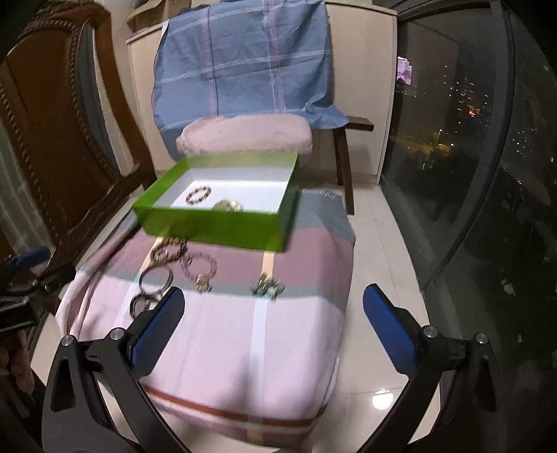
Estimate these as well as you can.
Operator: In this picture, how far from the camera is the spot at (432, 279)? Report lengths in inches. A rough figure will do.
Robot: Around 24 in
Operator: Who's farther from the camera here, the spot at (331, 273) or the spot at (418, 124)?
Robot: The spot at (418, 124)
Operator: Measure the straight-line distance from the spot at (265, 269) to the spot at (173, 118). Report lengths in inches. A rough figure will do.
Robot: Around 39 in
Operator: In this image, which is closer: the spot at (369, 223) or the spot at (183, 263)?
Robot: The spot at (183, 263)
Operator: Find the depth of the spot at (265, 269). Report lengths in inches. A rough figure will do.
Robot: Around 11 in
